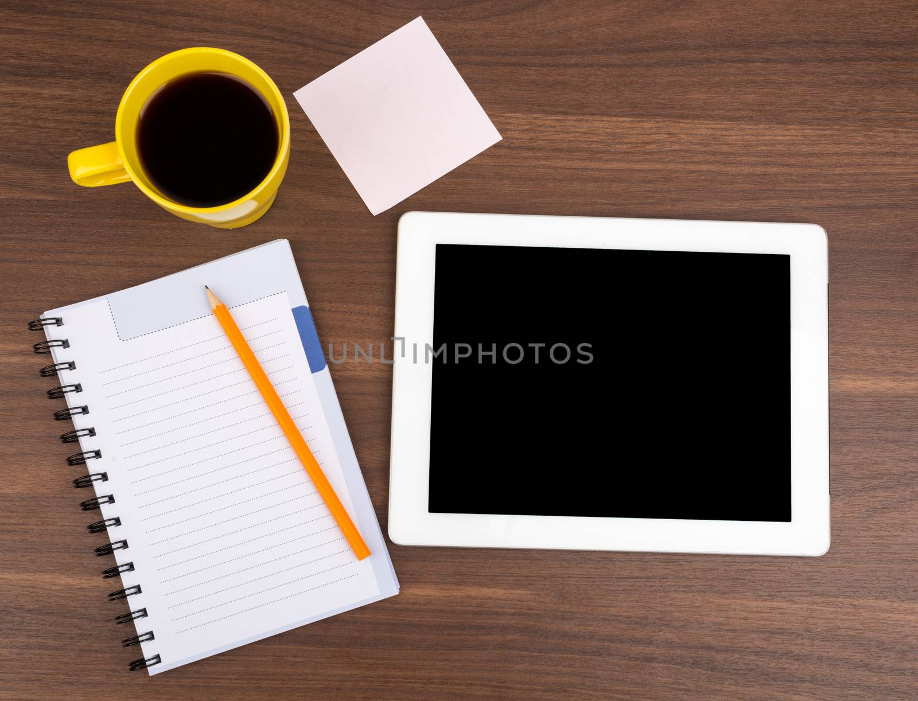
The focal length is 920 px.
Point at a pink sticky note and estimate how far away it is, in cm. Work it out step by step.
Location: (397, 116)
Edges: (299, 104), (492, 124)
Span in pixels = sqrt((492 - 299)^2 + (124 - 104)^2) = 194 px
Actual span: about 11.0 cm
Distance = focal length * actual span / span in pixels = 920 * 11.0 / 194 = 52.2 cm
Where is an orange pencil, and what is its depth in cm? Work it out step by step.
Location: (288, 427)
Edges: (206, 285), (364, 557)
Span in pixels = sqrt((364 - 206)^2 + (557 - 285)^2) = 315 px
Actual span: about 17.2 cm
Distance = focal length * actual span / span in pixels = 920 * 17.2 / 315 = 50.2 cm
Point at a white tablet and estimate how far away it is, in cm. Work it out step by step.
Location: (610, 384)
Edges: (397, 373), (826, 396)
Span in pixels = sqrt((826 - 397)^2 + (396 - 373)^2) = 430 px
Actual span: about 23.9 cm
Distance = focal length * actual span / span in pixels = 920 * 23.9 / 430 = 51.1 cm
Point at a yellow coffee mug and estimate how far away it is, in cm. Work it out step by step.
Location: (126, 137)
Edges: (67, 157), (289, 124)
Span in pixels = sqrt((289 - 67)^2 + (157 - 124)^2) = 224 px
Actual span: about 11.4 cm
Distance = focal length * actual span / span in pixels = 920 * 11.4 / 224 = 46.8 cm
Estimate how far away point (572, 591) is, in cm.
51.6
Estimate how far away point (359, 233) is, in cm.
52.0
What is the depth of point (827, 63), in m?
0.53
